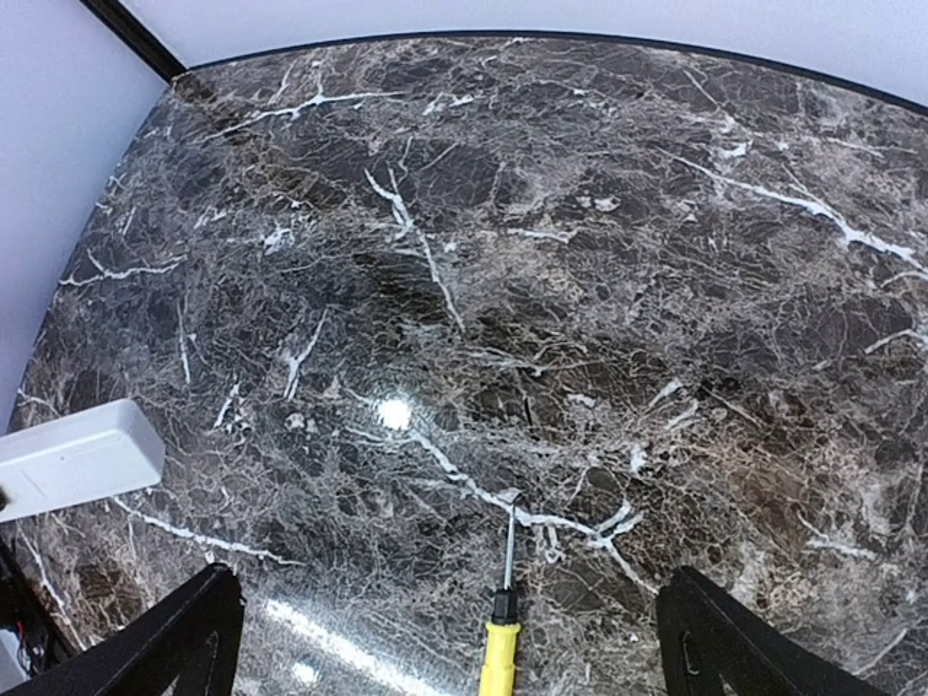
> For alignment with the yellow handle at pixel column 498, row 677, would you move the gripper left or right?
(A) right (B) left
(A)
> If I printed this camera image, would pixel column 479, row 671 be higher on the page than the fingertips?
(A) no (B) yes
(A)
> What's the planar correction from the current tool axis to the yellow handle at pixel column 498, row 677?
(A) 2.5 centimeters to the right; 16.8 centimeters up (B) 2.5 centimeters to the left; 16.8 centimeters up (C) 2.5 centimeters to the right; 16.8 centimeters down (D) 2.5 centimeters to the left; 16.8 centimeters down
(C)
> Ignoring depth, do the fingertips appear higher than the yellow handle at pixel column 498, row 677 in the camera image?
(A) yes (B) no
(A)
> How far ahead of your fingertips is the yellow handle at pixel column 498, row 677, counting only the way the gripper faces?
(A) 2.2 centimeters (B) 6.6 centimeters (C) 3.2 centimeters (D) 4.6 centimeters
(B)
